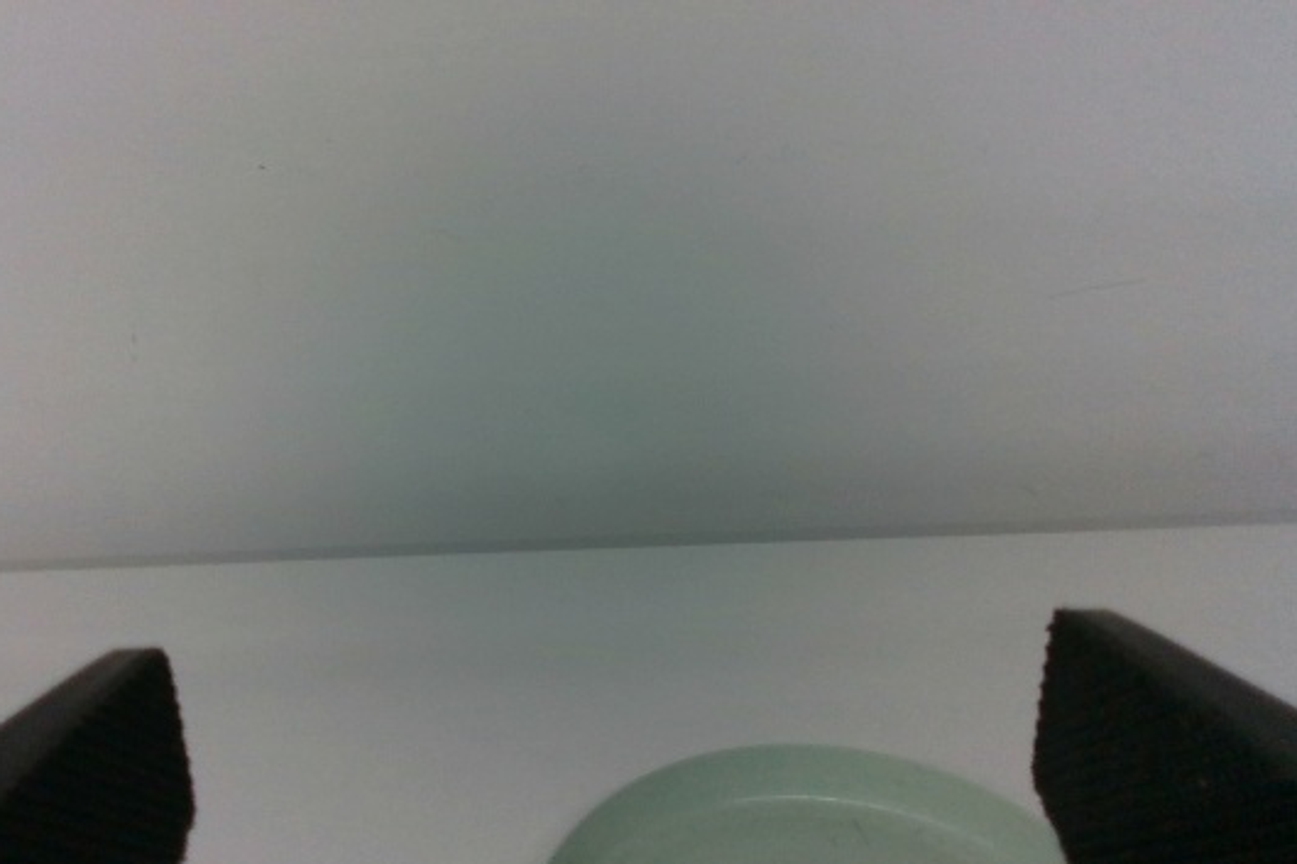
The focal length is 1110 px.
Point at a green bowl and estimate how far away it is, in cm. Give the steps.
Location: (757, 811)
Opposite edges: (590, 813), (1026, 813)
Size in the image = 1026 - 590 = 436 px
Physical size ≈ 15.6 cm
Distance from the camera = focal length * physical size / size in the image = 1110 * 15.6 / 436 = 39.7 cm
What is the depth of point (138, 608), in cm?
56.7
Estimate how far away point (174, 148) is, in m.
0.59
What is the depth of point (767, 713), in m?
0.47
